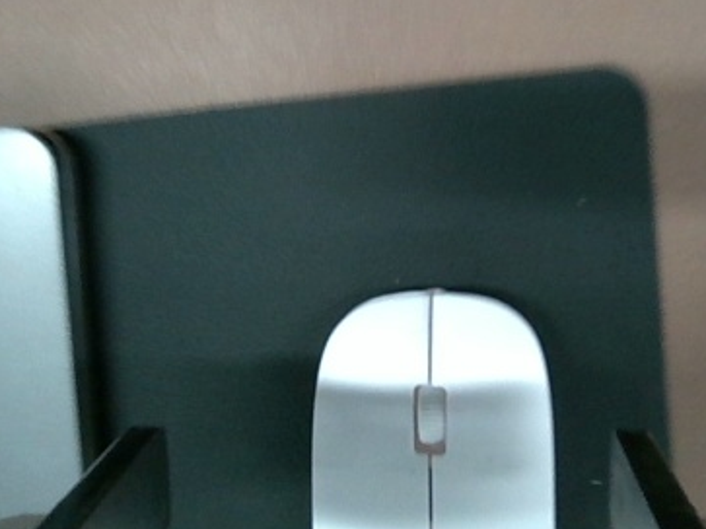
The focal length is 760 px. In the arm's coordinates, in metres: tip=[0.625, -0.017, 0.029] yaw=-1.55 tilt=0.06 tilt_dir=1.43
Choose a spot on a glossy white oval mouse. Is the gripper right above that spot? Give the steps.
Glossy white oval mouse: pixel (430, 463)
Where the gripper would land: (397, 439)
Offset right in the picture ≈ 0.008 m
Offset up in the picture ≈ -0.006 m
Picture right, in the arm's axes = (cos(yaw), sin(yaw)) = (cos(-1.55), sin(-1.55)) = (0.021, -1.000)
Picture up, in the arm's axes = (-sin(yaw), cos(yaw)) = (1.000, 0.021)
Move = offset right * picture right + offset up * picture up = 0.008 * (0.021, -1.000) + (-0.006) * (1.000, 0.021) = (-0.006, -0.008) m
New position = tip + move = (0.625, -0.017) + (-0.006, -0.008) = (0.619, -0.025) m
Distance to move = sqrt((-0.006)^2 + (-0.008)^2) = 0.010 m
Lined up (within 0.02 m)? 0.010 < 0.02, so yes
